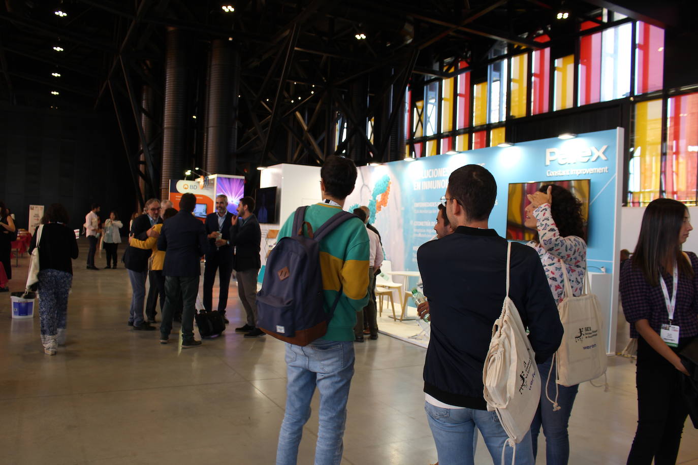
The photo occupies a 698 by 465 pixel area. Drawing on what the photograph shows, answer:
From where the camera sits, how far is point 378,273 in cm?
614

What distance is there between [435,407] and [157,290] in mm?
5452

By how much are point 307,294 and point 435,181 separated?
254 inches

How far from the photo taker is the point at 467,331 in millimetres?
1439

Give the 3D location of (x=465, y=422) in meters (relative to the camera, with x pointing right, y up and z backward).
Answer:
(0.33, -0.54, -1.46)

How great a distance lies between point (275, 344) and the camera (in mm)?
5418

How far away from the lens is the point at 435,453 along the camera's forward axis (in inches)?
114

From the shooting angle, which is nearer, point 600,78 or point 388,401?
point 388,401

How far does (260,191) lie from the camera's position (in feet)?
36.8

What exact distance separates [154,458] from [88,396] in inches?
48.0

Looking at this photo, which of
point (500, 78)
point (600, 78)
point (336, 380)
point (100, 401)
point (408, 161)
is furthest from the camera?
point (500, 78)

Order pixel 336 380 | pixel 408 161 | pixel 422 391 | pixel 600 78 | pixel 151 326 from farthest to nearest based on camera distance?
pixel 600 78 → pixel 408 161 → pixel 151 326 → pixel 422 391 → pixel 336 380

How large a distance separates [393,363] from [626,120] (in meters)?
8.87

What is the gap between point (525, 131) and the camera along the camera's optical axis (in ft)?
43.7

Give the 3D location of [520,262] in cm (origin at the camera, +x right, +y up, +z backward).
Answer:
(46, -8, -138)

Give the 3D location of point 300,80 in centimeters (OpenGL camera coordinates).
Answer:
(-132, 412, -1402)

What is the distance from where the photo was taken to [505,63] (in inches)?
551

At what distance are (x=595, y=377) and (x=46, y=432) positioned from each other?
115 inches

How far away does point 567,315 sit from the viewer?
2.15m

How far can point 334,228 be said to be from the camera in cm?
204

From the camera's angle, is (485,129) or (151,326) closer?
(151,326)

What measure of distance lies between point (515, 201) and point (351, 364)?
5233mm
